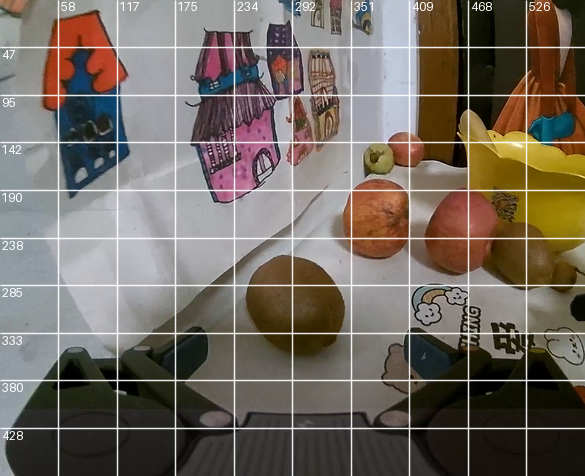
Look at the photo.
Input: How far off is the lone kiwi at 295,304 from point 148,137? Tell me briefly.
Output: Just about 11.6 centimetres.
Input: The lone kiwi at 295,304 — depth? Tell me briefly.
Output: It's 16.3 centimetres away.
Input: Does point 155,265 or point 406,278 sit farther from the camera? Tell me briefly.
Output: Point 406,278 is the farther one.
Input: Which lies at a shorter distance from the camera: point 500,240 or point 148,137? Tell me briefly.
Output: Point 148,137, I think.
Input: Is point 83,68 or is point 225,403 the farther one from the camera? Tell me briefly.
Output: Point 225,403, it's more distant.
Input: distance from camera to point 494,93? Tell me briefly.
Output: It's 62.9 centimetres away.
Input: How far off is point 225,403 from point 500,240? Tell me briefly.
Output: approx 24.6 centimetres
